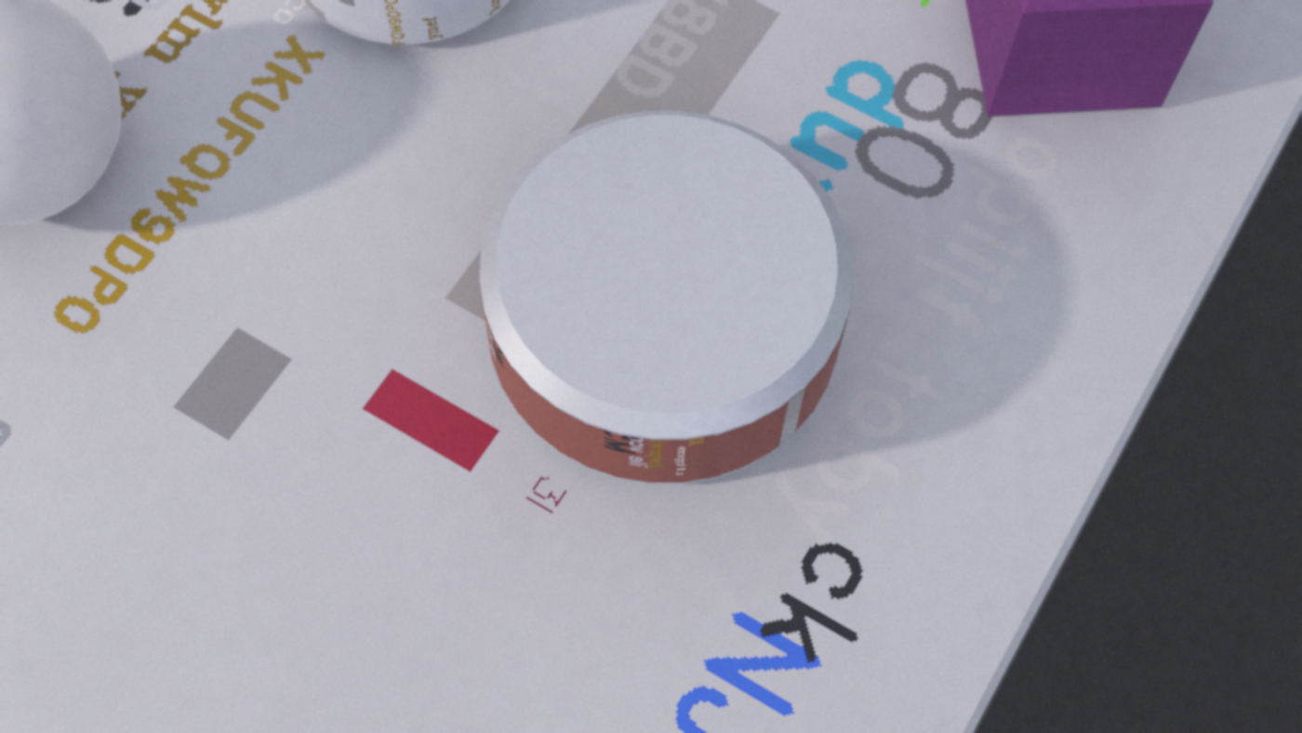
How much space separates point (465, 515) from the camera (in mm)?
396

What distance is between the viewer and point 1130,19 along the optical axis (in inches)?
16.20

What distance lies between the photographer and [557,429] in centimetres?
38.6

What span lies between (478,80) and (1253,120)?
0.203m

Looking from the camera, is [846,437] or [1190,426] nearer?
[846,437]

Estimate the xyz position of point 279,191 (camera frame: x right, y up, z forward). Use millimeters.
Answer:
(-94, 44, 433)

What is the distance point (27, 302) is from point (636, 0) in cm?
17.5

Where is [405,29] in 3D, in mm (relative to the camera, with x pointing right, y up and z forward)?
(-63, 87, 440)

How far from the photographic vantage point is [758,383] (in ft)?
1.224

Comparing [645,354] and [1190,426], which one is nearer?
[645,354]

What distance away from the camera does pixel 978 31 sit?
1.471 feet

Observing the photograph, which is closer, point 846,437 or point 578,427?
point 578,427

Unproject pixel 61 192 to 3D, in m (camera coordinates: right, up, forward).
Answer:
(-0.138, 0.041, 0.402)

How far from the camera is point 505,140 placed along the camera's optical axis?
0.441 m

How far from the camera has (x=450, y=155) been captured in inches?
17.26

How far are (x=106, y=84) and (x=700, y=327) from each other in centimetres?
15.3

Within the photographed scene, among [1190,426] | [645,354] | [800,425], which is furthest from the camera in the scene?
[1190,426]

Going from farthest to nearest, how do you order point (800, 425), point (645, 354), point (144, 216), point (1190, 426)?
point (1190, 426) > point (144, 216) > point (800, 425) > point (645, 354)

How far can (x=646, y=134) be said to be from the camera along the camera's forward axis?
40.1 centimetres

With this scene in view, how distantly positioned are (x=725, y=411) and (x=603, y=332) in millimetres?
33

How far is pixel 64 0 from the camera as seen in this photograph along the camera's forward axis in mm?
457

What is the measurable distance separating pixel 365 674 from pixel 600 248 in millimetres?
108

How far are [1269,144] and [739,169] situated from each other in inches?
5.83
